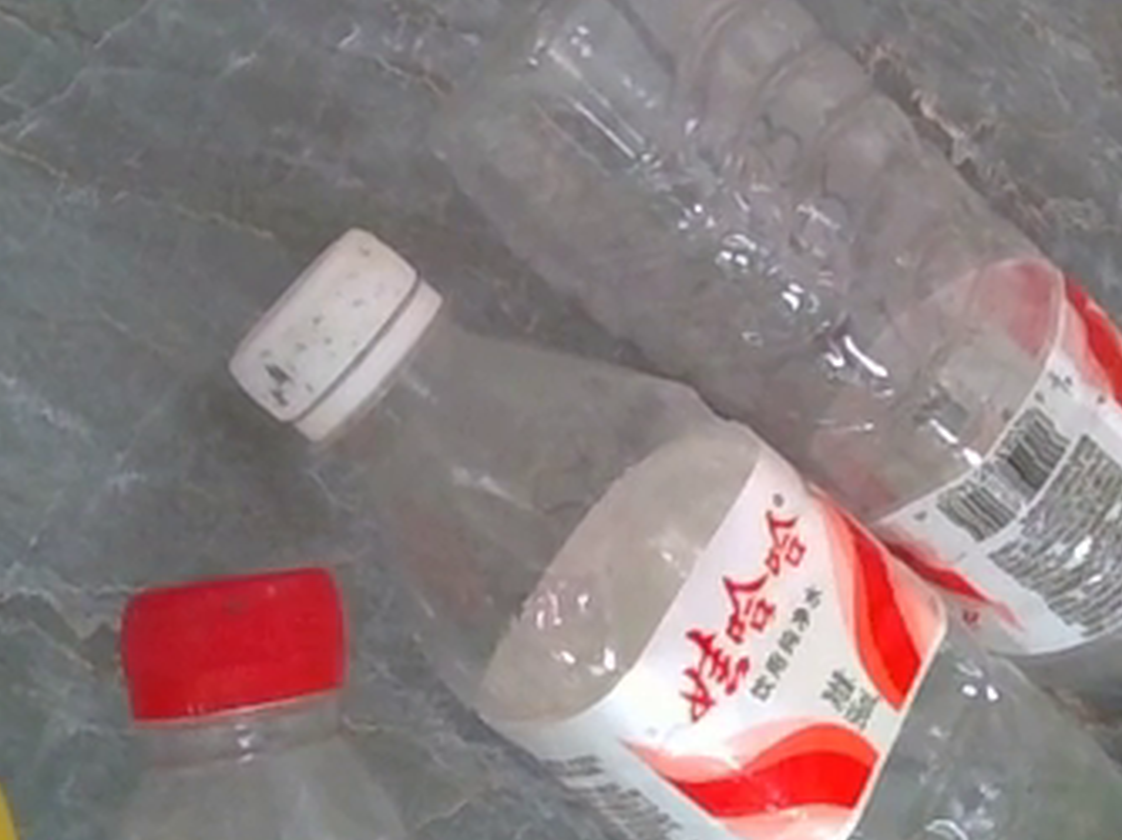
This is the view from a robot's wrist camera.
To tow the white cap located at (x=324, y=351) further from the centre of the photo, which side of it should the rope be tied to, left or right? Left.
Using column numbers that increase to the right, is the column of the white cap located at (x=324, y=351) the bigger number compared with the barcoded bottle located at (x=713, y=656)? No.
